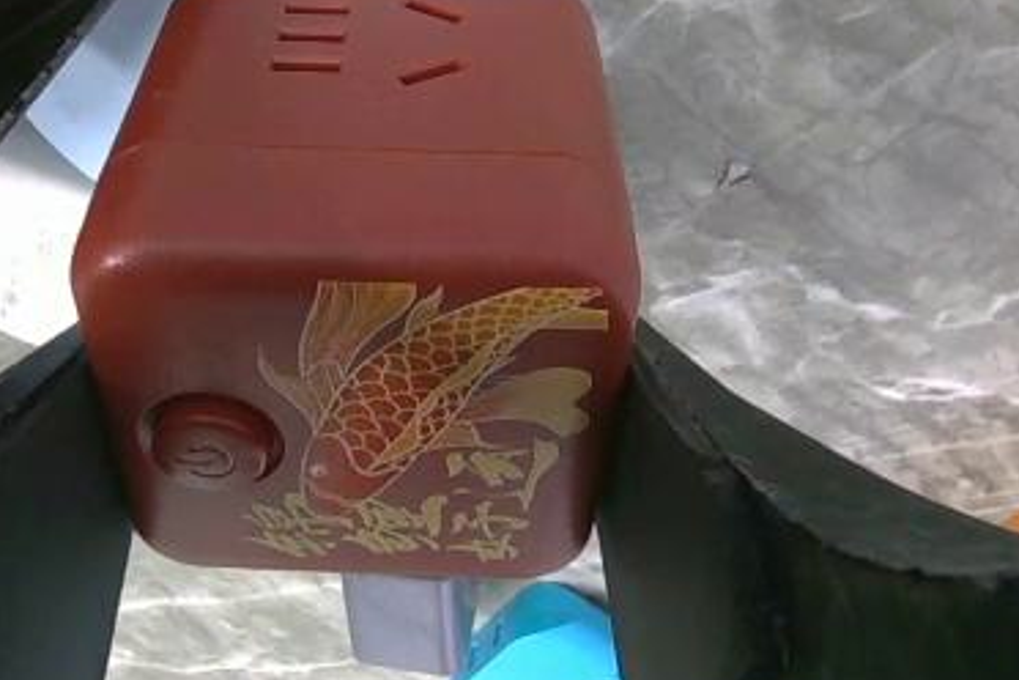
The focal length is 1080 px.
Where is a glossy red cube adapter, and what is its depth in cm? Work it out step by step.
Location: (357, 264)
Edge pixels: (75, 263), (636, 280)
Size in pixels = √((636 − 75)² + (280 − 263)²) = 561 px
Real size ≈ 5.4 cm
Distance = focal length × real size ÷ size in pixels = 1080 × 5.4 ÷ 561 = 10.4 cm
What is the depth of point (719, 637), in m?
0.074
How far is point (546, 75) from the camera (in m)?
0.123
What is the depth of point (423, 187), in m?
0.107
